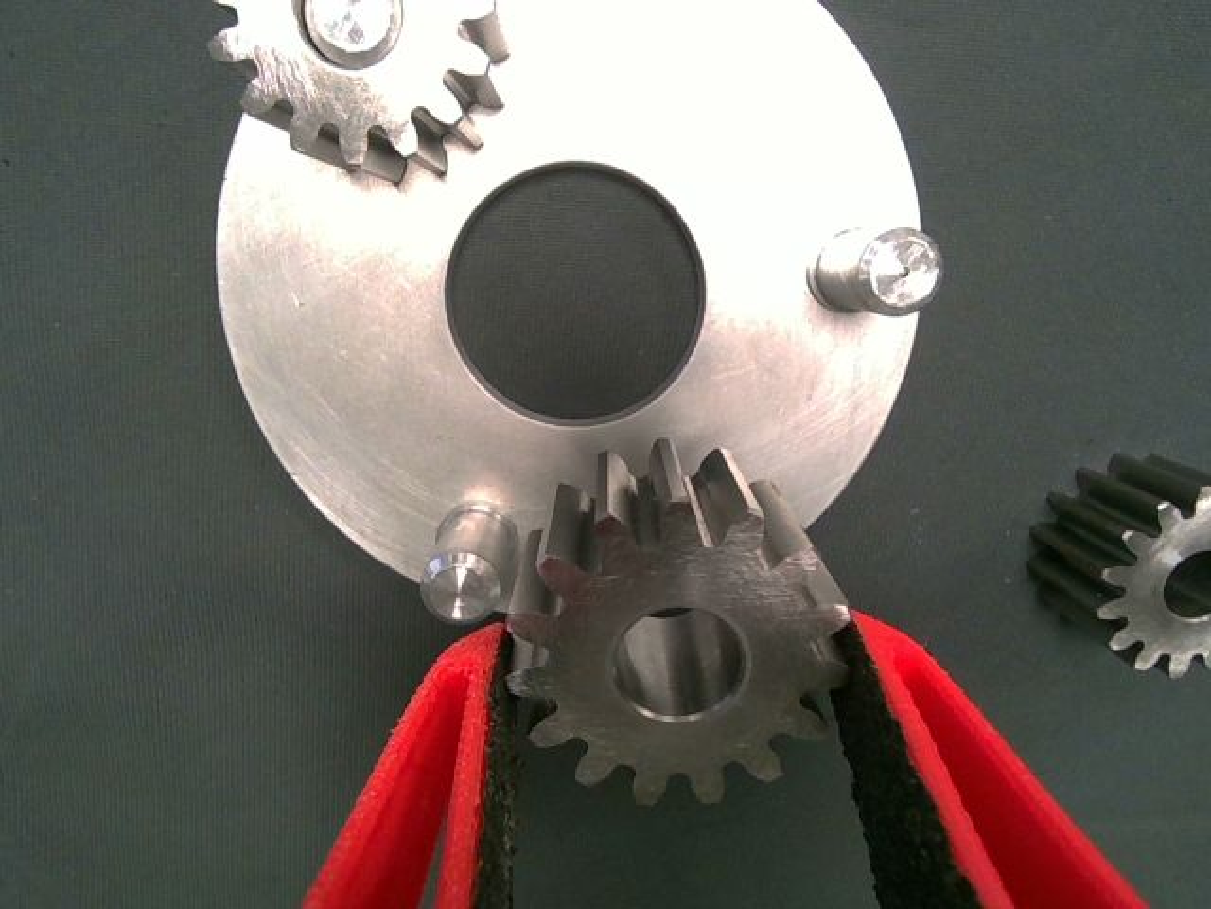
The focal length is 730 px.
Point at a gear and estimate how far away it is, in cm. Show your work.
Location: (684, 569)
Edge pixels: (509, 627), (848, 617)
Apparent span = sqrt((848 - 509)^2 + (627 - 617)^2) = 339 px
True span: about 3.8 cm
Distance = focal length * true span / apparent span = 730 * 3.8 / 339 = 8.2 cm
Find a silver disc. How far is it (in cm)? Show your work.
Location: (742, 108)
Edge pixels: (226, 321), (919, 224)
Apparent span = sqrt((919 - 226)^2 + (321 - 224)^2) = 700 px
True span: about 13.5 cm
Distance = focal length * true span / apparent span = 730 * 13.5 / 700 = 14.1 cm
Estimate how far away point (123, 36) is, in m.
0.131
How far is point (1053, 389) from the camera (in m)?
0.157
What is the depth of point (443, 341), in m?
0.143
